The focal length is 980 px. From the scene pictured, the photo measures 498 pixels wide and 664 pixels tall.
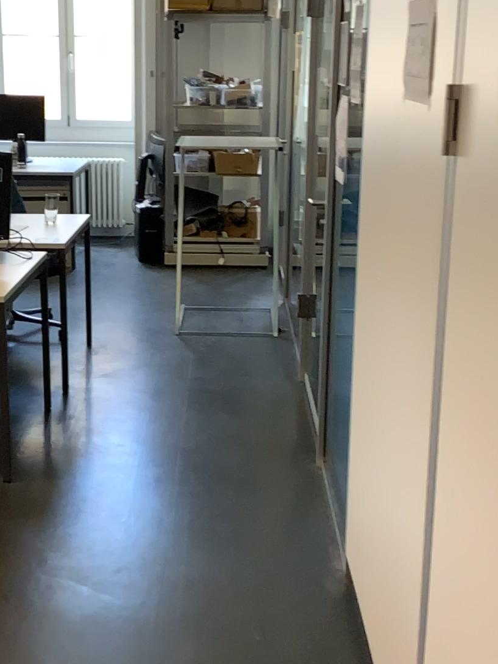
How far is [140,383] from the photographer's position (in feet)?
15.7

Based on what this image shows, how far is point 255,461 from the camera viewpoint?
3.96 metres

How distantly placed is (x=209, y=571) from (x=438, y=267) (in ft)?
5.41

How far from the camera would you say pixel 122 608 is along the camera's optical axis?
2916mm

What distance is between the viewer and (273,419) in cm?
441

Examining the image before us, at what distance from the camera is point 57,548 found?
127 inches

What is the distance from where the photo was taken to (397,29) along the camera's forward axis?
2345mm

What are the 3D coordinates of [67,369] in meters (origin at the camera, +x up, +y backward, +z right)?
(-0.19, -4.93, -0.92)

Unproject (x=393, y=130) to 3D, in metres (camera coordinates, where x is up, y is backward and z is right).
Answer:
(0.48, -2.31, 0.34)

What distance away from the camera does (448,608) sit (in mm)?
1719

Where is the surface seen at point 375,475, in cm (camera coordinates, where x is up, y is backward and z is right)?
(-37, -258, 32)

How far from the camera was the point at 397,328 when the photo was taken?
7.34 feet

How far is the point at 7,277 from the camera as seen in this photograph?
380 cm
